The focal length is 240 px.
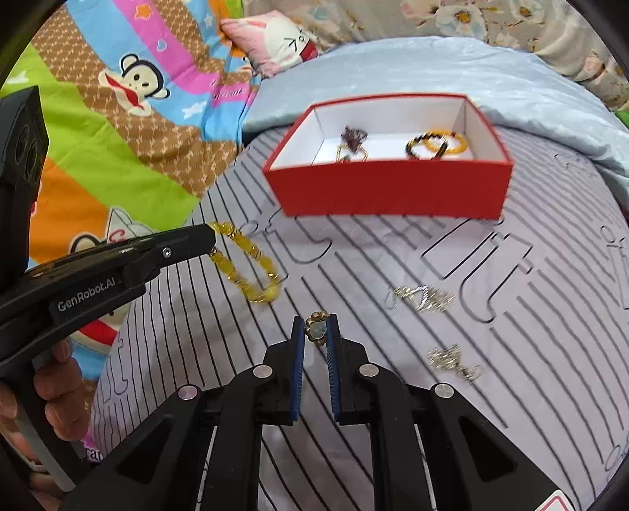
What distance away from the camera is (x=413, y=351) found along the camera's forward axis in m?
0.15

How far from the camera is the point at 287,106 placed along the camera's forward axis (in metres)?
0.41

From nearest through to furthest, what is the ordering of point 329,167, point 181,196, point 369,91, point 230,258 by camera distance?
point 329,167 < point 230,258 < point 369,91 < point 181,196

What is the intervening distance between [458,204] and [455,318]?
101mm

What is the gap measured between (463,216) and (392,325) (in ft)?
0.41

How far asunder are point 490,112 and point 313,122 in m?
0.28

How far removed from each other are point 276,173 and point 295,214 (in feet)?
0.19

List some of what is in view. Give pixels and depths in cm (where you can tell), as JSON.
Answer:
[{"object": "bracelet", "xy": [246, 263]}, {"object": "box", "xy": [393, 188], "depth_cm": 19.6}, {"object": "small gold flower ring", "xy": [317, 328]}]

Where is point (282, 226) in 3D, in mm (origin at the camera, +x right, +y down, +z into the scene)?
(-36, -42, 265)

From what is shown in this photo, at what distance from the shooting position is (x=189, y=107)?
44.2 cm

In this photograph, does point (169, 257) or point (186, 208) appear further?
point (186, 208)

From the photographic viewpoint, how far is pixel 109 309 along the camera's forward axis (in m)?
0.07

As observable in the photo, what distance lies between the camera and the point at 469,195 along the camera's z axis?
0.17 metres

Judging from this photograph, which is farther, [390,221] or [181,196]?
[181,196]

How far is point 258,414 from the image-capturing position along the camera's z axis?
0.06 metres

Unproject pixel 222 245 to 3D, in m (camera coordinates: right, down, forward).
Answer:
(-0.112, -0.024, 0.278)

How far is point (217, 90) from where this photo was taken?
50.9cm

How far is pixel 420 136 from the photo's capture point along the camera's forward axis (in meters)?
0.29
